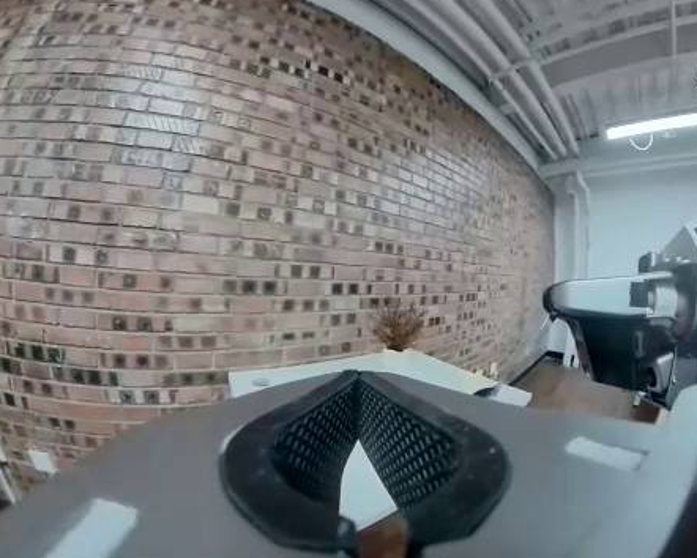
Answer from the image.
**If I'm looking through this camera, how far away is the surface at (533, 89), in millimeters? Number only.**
1255

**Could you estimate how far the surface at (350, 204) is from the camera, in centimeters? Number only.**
91.5

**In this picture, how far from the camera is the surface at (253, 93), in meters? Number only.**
0.665

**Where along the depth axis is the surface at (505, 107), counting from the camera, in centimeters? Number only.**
160.0

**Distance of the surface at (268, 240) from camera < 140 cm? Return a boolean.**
True

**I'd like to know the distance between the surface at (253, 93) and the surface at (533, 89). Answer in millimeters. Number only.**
2099

